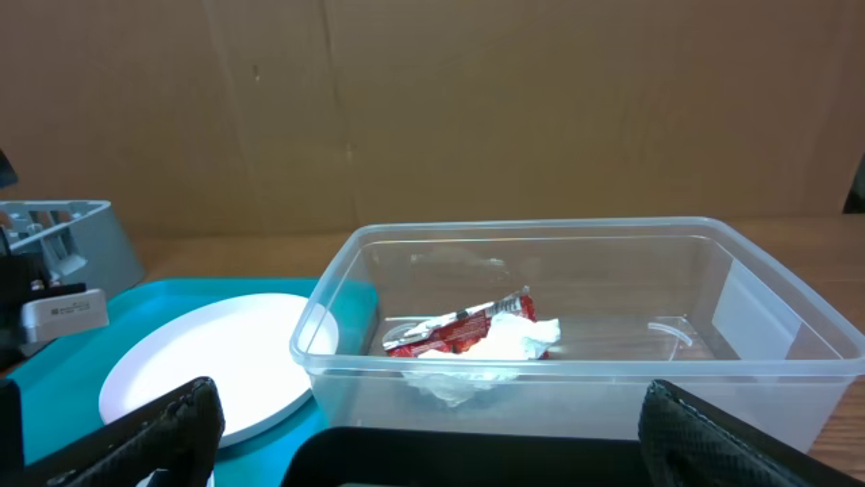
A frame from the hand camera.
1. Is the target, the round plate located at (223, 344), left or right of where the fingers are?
left
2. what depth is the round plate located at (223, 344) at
~411 mm
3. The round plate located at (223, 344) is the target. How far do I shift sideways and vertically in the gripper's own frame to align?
195 mm left; 187 mm down
